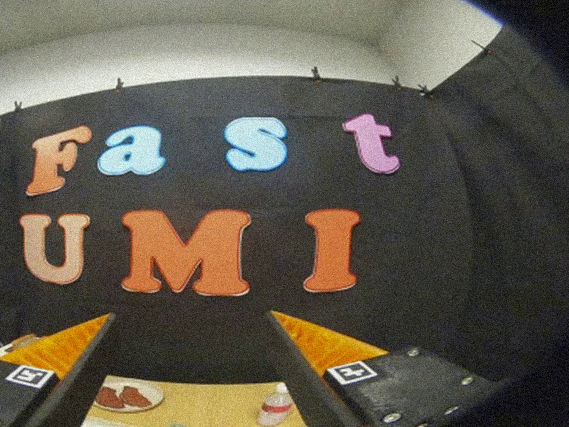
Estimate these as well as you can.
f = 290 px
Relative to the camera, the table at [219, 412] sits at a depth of 56.9 cm.
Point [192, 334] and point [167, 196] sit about 44.8 cm from each other.
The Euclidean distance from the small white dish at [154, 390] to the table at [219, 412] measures 19.3 cm.
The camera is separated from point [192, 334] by 68.0 cm.
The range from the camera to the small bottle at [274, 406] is 52.1 cm.
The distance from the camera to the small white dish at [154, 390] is 58.0 cm.
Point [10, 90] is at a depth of 110.0 cm.
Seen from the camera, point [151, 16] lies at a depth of 149.0 cm.
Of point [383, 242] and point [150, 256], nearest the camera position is point [150, 256].
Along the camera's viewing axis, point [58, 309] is 61.9 cm out.
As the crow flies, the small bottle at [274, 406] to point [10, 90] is 241.8 cm.
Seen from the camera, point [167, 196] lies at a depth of 74.3 cm.
